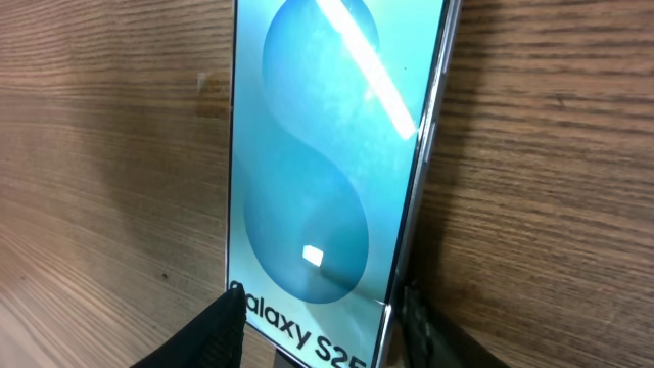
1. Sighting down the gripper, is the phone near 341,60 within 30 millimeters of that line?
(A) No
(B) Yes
(A)
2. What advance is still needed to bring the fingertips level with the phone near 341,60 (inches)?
0.7 inches.
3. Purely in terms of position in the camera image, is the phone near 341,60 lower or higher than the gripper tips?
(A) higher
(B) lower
(A)
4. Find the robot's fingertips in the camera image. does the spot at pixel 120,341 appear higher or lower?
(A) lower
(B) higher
(A)
